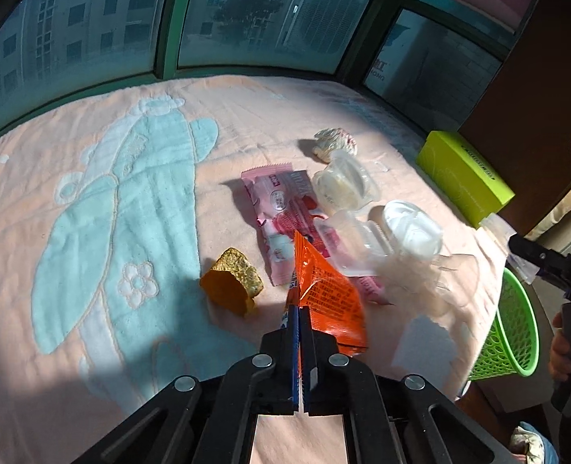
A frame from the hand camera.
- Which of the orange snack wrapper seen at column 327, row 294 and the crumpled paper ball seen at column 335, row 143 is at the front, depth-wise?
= orange snack wrapper
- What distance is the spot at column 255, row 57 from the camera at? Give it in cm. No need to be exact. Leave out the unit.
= 56
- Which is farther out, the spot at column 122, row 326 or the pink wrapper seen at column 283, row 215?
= pink wrapper seen at column 283, row 215
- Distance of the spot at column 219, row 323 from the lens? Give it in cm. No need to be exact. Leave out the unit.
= 17
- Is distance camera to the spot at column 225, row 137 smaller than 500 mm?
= Yes
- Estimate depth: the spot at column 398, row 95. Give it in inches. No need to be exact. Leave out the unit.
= 34
